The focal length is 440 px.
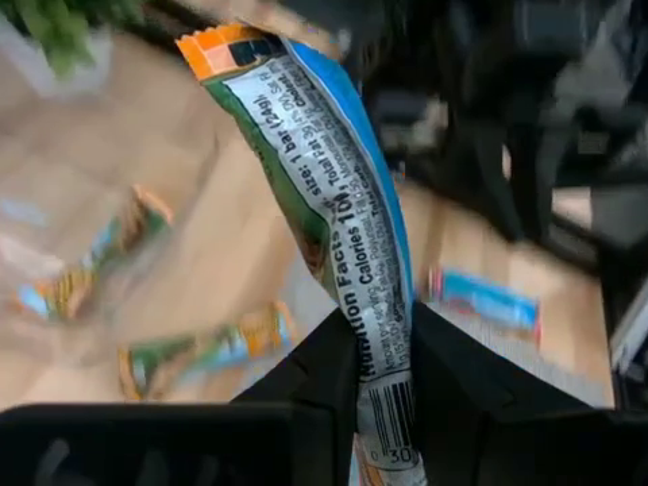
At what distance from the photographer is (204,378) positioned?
322 mm

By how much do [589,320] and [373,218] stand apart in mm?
517

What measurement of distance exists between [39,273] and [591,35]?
389 mm

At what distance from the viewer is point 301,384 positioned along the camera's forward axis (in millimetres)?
66

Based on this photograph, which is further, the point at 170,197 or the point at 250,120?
the point at 170,197

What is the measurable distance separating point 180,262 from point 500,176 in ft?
0.836

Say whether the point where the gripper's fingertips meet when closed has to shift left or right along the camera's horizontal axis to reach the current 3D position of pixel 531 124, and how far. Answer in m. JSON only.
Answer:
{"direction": "right", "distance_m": 0.117}

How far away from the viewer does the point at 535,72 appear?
0.845ft

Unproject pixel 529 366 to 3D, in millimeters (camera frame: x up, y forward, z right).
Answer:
(-125, 431, 209)

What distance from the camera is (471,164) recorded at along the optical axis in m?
0.283

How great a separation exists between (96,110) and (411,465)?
16.95 inches

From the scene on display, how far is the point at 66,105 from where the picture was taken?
405 mm

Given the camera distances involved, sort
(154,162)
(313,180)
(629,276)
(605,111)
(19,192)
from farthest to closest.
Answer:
(629,276) > (154,162) > (19,192) > (605,111) > (313,180)

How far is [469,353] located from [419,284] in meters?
0.373

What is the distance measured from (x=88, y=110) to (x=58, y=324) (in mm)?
211

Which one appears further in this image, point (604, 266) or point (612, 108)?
point (604, 266)

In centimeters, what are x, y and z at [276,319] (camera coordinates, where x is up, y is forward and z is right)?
(-6.1, 35.0, -3.8)

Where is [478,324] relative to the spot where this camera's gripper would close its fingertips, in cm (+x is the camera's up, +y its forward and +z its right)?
(-6.3, 32.8, 14.3)

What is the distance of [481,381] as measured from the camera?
65 mm

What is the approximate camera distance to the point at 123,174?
387mm

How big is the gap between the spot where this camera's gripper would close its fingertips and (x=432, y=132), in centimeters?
21.0

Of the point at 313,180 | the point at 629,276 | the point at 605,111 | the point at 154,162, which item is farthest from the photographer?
the point at 629,276

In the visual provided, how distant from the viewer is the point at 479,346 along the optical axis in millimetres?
77

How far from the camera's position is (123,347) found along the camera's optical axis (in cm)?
31.5

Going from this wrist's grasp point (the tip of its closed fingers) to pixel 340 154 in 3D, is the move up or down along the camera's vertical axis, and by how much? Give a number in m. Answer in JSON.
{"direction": "up", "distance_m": 0.039}

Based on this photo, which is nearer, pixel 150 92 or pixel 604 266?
pixel 150 92

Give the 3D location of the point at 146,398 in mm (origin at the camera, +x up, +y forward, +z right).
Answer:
(-106, 301, -121)
